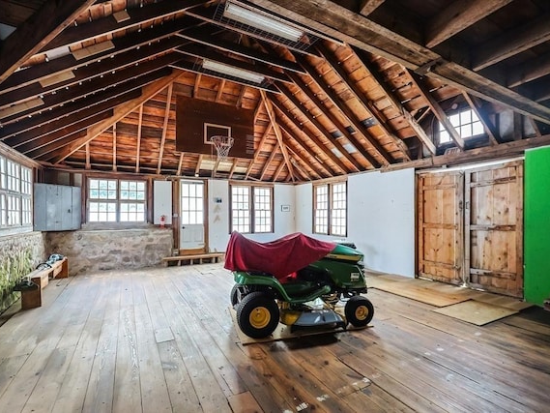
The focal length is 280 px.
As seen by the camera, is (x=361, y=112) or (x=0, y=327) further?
(x=361, y=112)

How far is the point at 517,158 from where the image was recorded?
4.63m

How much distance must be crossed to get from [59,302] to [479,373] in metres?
5.84

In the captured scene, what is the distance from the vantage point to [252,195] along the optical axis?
990 centimetres

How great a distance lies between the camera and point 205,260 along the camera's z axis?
859 cm

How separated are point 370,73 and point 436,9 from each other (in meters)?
2.74

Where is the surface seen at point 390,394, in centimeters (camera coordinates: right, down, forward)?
(92, 148, 223)

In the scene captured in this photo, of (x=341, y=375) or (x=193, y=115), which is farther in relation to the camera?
(x=193, y=115)

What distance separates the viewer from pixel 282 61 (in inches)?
206

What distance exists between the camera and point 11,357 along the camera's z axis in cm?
289

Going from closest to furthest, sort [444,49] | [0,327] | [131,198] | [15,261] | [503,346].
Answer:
1. [444,49]
2. [503,346]
3. [0,327]
4. [15,261]
5. [131,198]

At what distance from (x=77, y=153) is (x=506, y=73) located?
28.5 ft

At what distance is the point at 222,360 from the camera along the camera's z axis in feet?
9.18

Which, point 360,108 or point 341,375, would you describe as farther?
point 360,108

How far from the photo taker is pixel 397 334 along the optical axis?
3367mm

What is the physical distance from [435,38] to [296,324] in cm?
308

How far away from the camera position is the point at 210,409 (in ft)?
6.79

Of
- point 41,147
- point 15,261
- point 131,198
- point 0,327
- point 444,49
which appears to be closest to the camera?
point 444,49

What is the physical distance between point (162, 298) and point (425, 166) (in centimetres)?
579

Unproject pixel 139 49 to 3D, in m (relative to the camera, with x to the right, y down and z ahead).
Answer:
(-1.91, -2.21, 4.03)

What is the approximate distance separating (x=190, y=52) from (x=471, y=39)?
4.00 m

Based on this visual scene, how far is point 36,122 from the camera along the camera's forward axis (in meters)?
4.60

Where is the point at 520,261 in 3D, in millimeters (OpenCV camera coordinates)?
(4001, 896, 4552)
